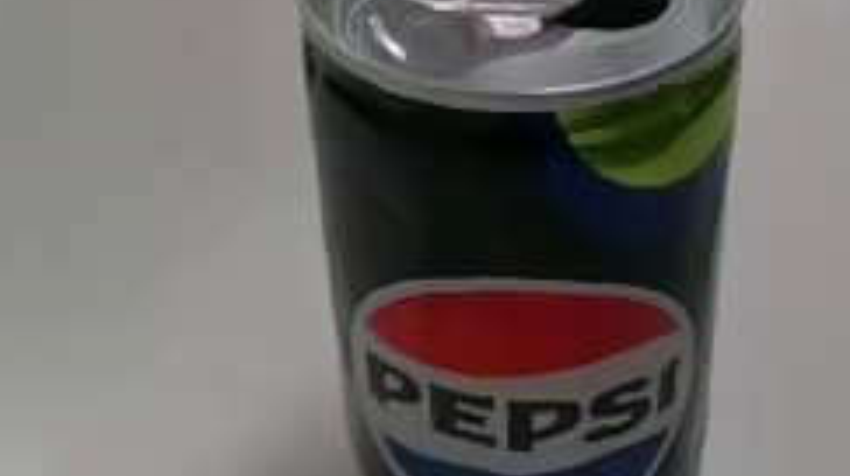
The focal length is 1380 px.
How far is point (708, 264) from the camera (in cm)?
17.3
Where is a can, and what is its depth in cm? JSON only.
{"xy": [526, 152], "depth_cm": 14.5}
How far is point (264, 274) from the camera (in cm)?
27.4
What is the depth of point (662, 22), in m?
0.156
